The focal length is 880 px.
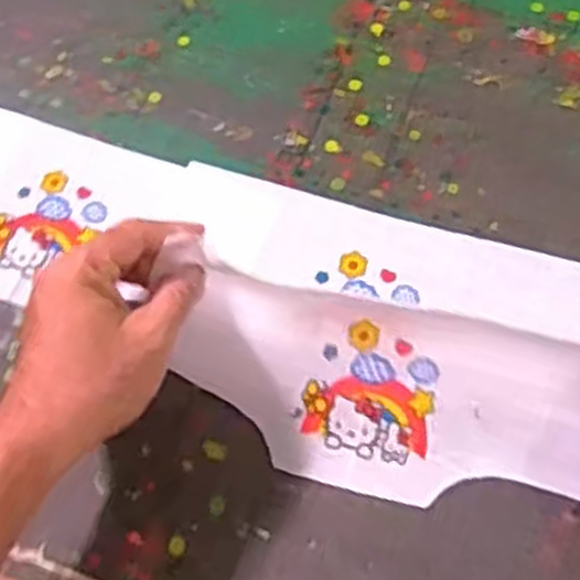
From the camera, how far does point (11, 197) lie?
626 millimetres

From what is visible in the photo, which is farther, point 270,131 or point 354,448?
point 270,131

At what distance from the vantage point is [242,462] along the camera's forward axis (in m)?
0.558

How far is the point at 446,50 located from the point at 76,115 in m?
0.284

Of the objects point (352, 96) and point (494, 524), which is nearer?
point (494, 524)

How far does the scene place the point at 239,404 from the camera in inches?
21.84

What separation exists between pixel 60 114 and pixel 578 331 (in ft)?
1.306

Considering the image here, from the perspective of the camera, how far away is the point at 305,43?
2.178ft

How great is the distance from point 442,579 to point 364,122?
1.001 feet

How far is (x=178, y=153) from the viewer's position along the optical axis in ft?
2.085

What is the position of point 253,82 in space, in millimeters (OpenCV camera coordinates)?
(-28, -158, 656)

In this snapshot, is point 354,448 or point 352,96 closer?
point 354,448

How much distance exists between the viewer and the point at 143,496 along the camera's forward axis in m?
0.549

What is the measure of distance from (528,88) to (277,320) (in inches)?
10.41

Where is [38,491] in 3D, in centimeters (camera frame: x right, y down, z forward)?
(-12.5, 9.8, 45.7)

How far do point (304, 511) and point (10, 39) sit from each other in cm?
41.9

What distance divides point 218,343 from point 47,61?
0.284 m

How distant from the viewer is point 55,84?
66.4 cm

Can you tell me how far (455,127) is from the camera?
2.065 ft

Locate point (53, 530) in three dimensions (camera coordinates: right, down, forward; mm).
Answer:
(-138, 138, 541)

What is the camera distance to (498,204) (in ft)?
1.988
